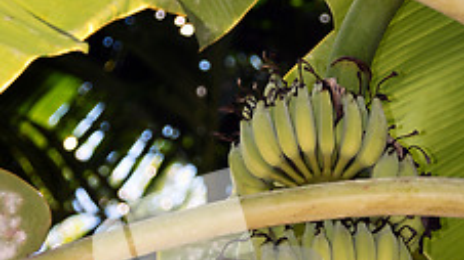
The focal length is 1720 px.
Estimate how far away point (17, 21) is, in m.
2.939
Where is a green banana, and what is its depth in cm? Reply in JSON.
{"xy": [325, 127], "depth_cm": 235.0}
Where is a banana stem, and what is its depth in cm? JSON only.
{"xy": [391, 1], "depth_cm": 240.4}
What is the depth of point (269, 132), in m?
2.379
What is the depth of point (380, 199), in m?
2.093
